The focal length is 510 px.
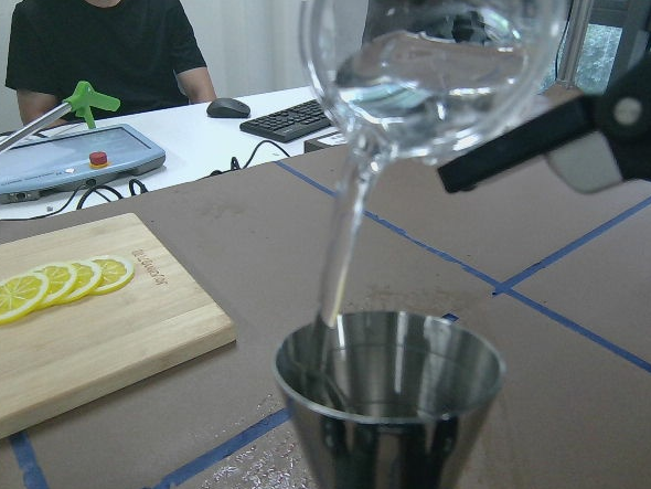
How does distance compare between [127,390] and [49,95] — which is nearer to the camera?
[127,390]

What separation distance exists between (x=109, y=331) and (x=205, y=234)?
0.189 metres

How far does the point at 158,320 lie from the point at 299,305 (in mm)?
119

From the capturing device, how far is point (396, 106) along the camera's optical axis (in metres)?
0.109

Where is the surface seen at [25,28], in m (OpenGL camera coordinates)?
(-0.757, 0.547, -1.312)

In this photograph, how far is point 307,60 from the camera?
10.8cm

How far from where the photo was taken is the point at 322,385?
12.8cm

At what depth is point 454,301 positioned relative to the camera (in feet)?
1.524

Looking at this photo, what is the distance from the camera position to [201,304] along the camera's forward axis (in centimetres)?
42.8

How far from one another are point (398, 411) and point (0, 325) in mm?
379

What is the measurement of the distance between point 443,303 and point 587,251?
0.202m

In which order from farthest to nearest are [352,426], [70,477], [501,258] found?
1. [501,258]
2. [70,477]
3. [352,426]

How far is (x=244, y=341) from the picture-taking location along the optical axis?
41.3 centimetres

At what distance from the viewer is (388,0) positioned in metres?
0.107

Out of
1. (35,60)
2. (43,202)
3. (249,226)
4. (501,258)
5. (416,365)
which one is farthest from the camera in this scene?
(35,60)

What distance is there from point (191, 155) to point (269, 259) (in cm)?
60.6

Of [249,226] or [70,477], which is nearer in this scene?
[70,477]

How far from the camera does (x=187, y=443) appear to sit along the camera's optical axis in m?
0.328

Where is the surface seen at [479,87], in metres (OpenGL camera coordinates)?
(0.033, 0.034, -0.111)

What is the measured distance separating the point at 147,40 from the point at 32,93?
1.088 feet

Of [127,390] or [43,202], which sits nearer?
[127,390]

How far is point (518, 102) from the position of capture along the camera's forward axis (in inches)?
4.47

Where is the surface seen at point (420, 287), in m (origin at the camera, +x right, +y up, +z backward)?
(0.090, -0.041, -0.483)
